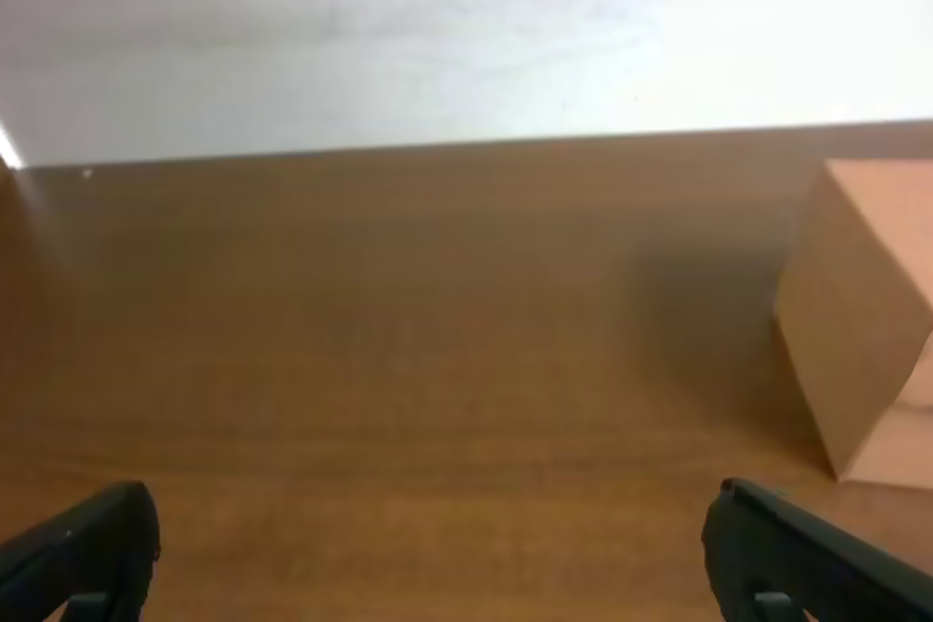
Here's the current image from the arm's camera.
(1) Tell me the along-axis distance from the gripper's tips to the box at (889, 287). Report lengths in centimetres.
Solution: 14 centimeters
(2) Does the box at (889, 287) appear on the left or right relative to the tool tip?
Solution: right
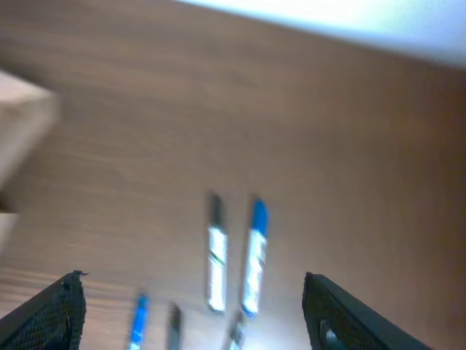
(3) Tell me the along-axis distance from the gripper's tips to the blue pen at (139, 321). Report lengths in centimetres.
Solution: 20 centimeters
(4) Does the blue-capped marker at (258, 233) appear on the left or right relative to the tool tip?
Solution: right
